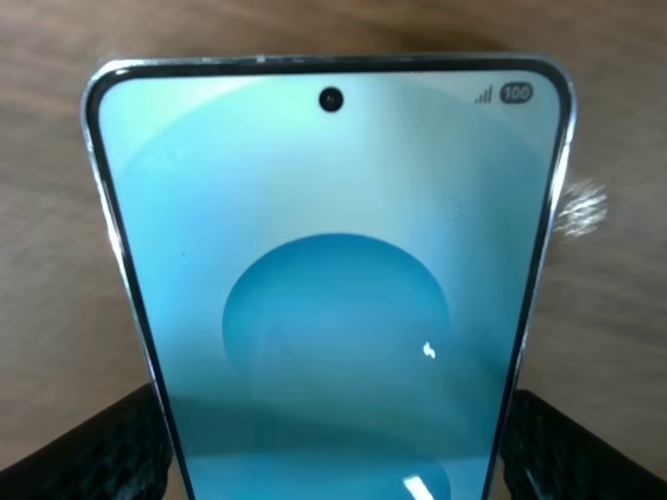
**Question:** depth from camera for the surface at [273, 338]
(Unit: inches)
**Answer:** 2.9 inches

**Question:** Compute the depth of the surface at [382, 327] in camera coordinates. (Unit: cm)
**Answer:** 7.5 centimetres

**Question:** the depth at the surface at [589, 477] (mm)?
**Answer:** 66 millimetres

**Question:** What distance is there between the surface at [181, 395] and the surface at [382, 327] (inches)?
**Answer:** 1.5 inches

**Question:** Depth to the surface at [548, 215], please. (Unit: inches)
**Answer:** 2.8 inches

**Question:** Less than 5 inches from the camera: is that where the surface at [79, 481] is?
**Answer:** yes

